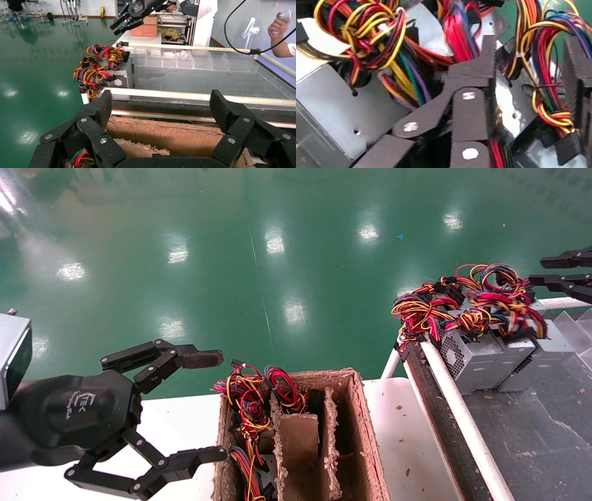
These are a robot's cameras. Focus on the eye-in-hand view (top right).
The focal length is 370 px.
Input: Give me the range from the camera to point (520, 45). Report lengths in centimeters. Round it.
Output: 27 centimetres
Input: From this vantage point, how far off is point (386, 33), in centimeters? Round it.
Output: 24 centimetres
Input: Distance of point (401, 50) from the lens, in centimeters? Round it.
Output: 24 centimetres
Input: How far away does point (415, 92) sit from the point where this was shot, in centimeters? Round it.
Output: 24 centimetres
Input: Point (401, 50) from point (340, 124), distance, in centimeters? Round it.
Output: 6 centimetres
Input: From the camera, how far is point (376, 80), in centimeters? Round it.
Output: 26 centimetres
Input: What's the camera's distance to point (522, 79), in centimeters? Round it.
Output: 28 centimetres
Input: If I'm looking through this camera, how far away is point (340, 124), in centimeters? Round it.
Output: 25 centimetres
